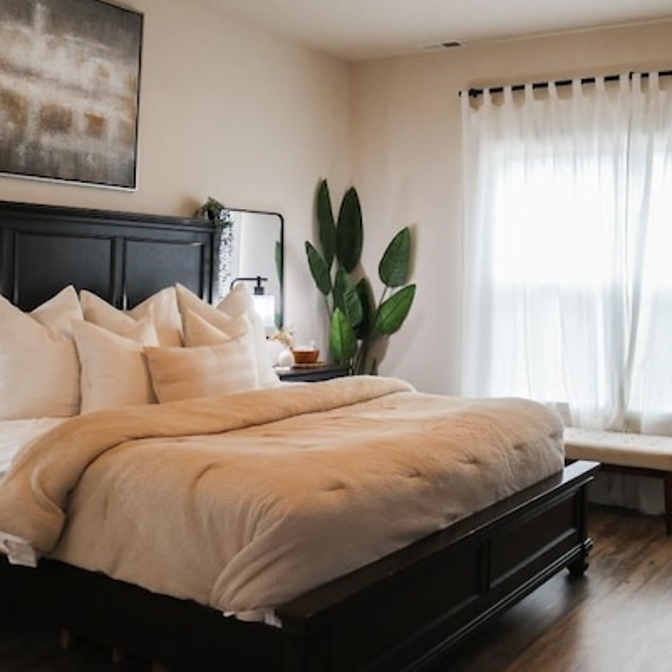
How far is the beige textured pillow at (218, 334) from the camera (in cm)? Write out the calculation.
Edges: (182, 329), (250, 327)
Actual span ≈ 31.1 cm
Span in the image = sqrt((250 - 182)^2 + (329 - 327)^2) = 68 px
Focal length ≈ 870 px
Distance from the camera = focal length * actual span / span in the image = 870 * 31.1 / 68 = 397.9 cm
